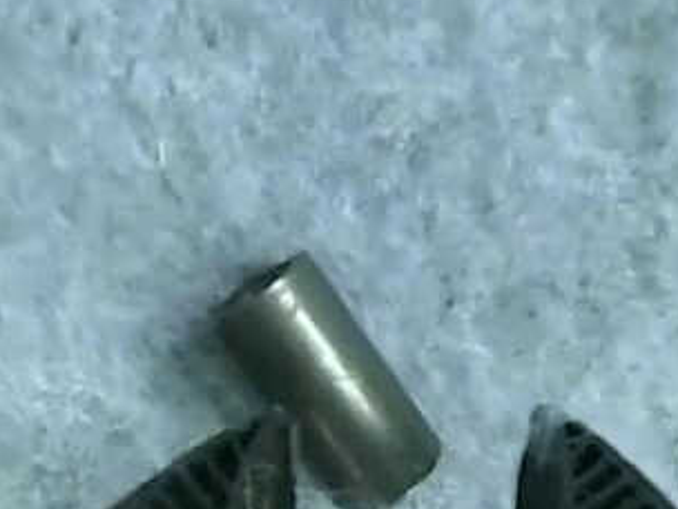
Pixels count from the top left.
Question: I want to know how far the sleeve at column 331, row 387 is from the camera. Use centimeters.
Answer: 13.4 centimeters

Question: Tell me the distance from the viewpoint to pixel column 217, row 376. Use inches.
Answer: 5.9 inches

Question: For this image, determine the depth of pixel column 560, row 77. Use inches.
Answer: 5.6 inches

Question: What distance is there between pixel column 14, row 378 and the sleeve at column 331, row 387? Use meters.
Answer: 0.049 meters

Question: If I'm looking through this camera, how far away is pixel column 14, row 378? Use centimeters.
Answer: 15.0 centimeters

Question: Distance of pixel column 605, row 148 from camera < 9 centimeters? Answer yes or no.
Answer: no

